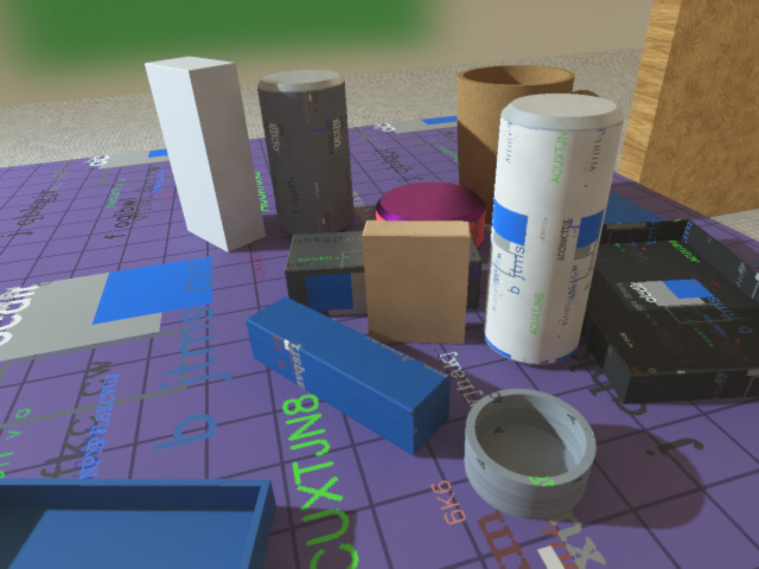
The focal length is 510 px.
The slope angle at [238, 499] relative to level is 90°.
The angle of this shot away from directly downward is 58°.
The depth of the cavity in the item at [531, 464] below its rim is 1.9 cm.
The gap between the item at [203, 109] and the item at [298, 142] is 1.4 cm.
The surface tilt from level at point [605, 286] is 0°.
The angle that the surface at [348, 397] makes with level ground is 90°.
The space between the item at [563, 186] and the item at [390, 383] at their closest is 5.4 cm.
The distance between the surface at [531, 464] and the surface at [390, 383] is 7.0 cm.
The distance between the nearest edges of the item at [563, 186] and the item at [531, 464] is 3.9 cm.
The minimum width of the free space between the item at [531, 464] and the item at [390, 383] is 1.5 cm.
